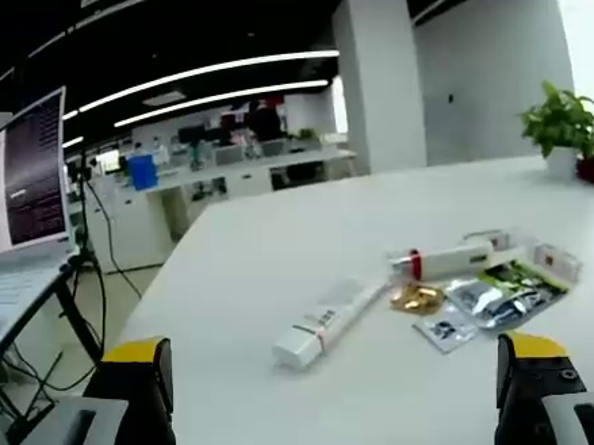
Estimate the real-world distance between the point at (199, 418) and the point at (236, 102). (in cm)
580 centimetres
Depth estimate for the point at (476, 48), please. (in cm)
216 centimetres
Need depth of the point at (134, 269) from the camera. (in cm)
253 centimetres
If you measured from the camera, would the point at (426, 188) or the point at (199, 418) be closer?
the point at (199, 418)
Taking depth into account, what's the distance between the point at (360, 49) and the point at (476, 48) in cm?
128 centimetres
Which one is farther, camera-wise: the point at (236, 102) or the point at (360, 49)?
the point at (236, 102)
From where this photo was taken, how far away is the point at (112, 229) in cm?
234 centimetres
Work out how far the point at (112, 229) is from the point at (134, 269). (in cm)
46 centimetres
